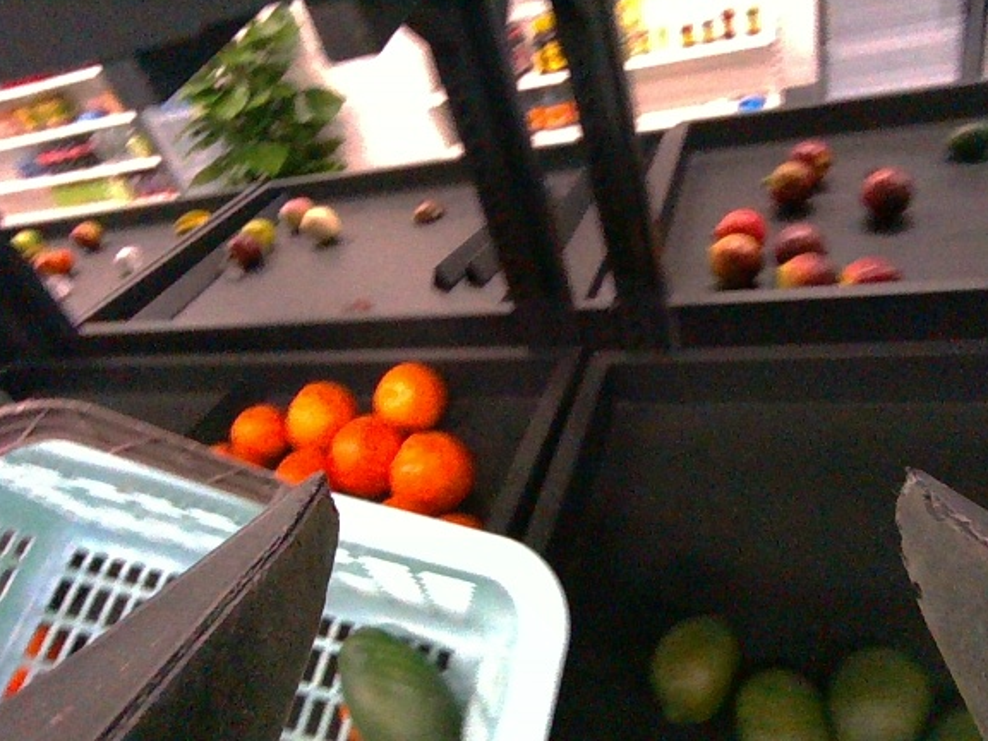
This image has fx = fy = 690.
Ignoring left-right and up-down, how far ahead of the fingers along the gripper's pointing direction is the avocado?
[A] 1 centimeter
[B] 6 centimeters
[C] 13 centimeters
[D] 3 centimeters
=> C
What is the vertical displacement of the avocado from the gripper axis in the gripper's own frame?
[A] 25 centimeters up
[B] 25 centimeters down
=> B
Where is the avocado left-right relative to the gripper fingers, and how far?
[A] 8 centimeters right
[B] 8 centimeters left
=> B
